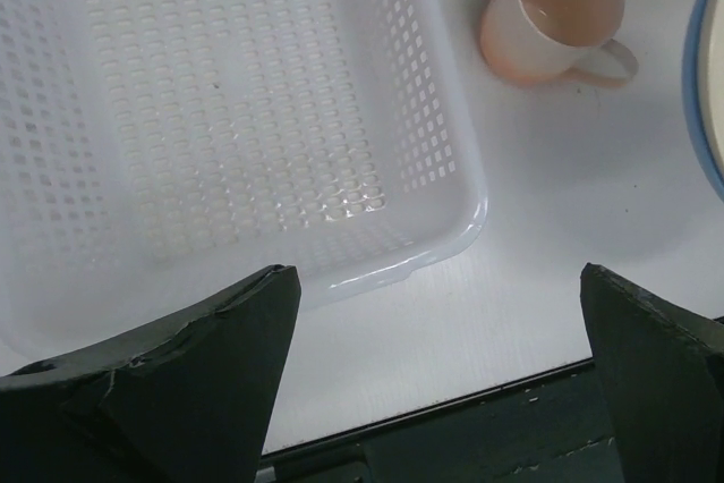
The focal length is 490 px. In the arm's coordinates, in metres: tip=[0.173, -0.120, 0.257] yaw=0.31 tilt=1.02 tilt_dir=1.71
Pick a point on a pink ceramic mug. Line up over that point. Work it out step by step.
Pink ceramic mug: pixel (554, 9)
Spot straight below the gripper: (364, 277)
Offset right in the picture ≈ 0.172 m
Offset up in the picture ≈ 0.235 m
Picture right, in the arm's axes = (cos(yaw), sin(yaw)) = (cos(0.31), sin(0.31)) = (0.952, 0.305)
Picture up, in the arm's axes = (-sin(yaw), cos(yaw)) = (-0.305, 0.952)
Move = offset right * picture right + offset up * picture up = 0.172 * (0.952, 0.305) + 0.235 * (-0.305, 0.952) = (0.092, 0.276) m
Goal = tip + move = (0.173, -0.120) + (0.092, 0.276) = (0.265, 0.156) m
Length of the move = sqrt(0.092^2 + 0.276^2) = 0.291 m
Lined up to begin with (within 0.02 m)? 0.291 >= 0.02, so no
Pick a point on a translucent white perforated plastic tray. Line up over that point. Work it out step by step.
Translucent white perforated plastic tray: pixel (214, 128)
Spot straight below the gripper: (364, 277)
Offset right in the picture ≈ -0.101 m
Offset up in the picture ≈ 0.111 m
Picture right, in the arm's axes = (cos(yaw), sin(yaw)) = (cos(0.31), sin(0.31)) = (0.952, 0.305)
Picture up, in the arm's axes = (-sin(yaw), cos(yaw)) = (-0.305, 0.952)
Move = offset right * picture right + offset up * picture up = -0.101 * (0.952, 0.305) + 0.111 * (-0.305, 0.952) = (-0.130, 0.075) m
Goal = tip + move = (0.173, -0.120) + (-0.130, 0.075) = (0.043, -0.045) m
Length of the move = sqrt((-0.130)^2 + 0.075^2) = 0.150 m
Lined up to begin with (within 0.02 m)? 0.150 >= 0.02, so no
